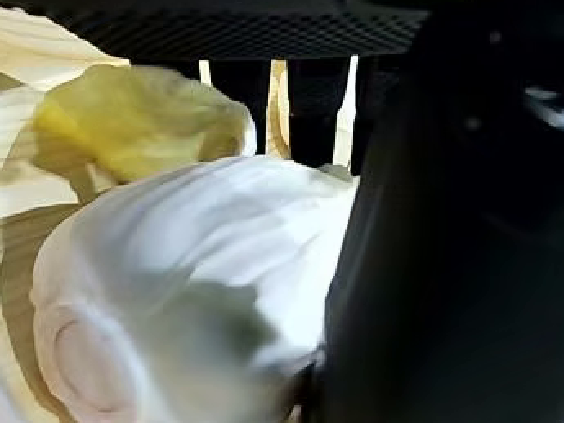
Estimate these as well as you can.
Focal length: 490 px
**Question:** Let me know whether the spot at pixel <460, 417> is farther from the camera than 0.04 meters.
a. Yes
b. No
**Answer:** a. Yes

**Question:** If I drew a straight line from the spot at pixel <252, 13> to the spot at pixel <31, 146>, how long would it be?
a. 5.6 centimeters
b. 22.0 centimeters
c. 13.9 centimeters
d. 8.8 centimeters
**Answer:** d. 8.8 centimeters

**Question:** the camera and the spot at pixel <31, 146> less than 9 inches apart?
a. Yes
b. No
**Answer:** a. Yes

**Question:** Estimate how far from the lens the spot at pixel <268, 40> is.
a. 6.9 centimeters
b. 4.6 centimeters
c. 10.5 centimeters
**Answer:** a. 6.9 centimeters

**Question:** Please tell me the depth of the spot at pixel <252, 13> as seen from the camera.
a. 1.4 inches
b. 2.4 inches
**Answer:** b. 2.4 inches

